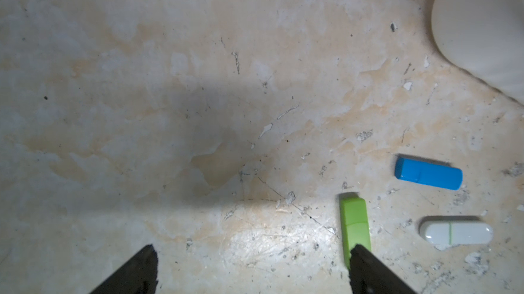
How far must the fingertips go to be at the blue drive? Use mm. Just the number.
140
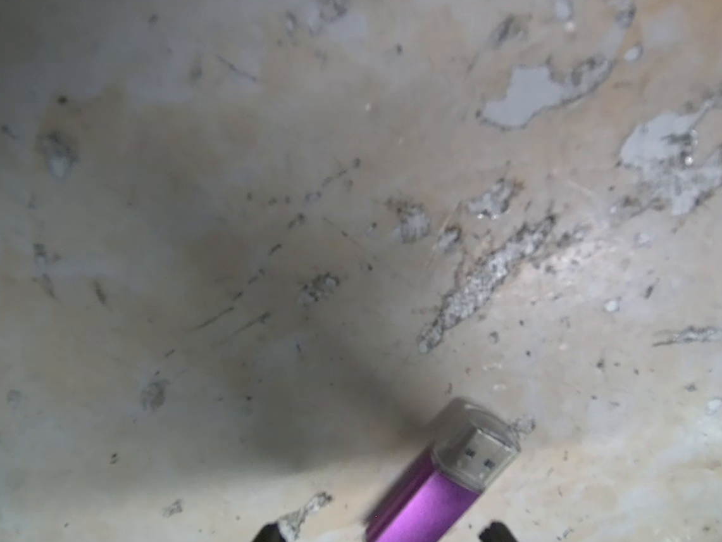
How far must the fingertips go to be at the purple usb flash drive? Use mm. Just the number.
21
